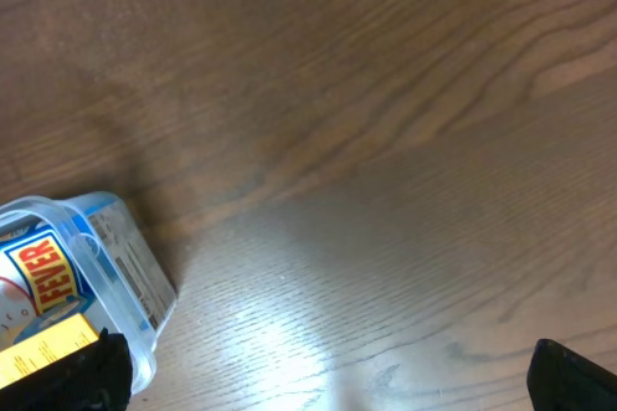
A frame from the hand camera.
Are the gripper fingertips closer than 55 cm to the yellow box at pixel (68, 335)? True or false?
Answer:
True.
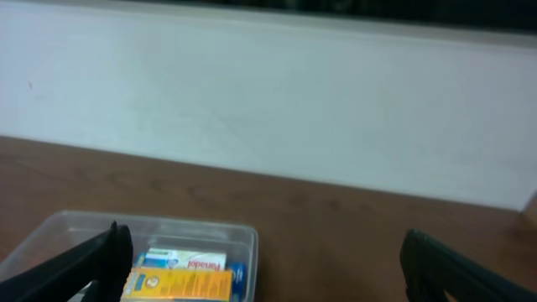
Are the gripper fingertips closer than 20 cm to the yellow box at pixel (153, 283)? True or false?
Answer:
False.
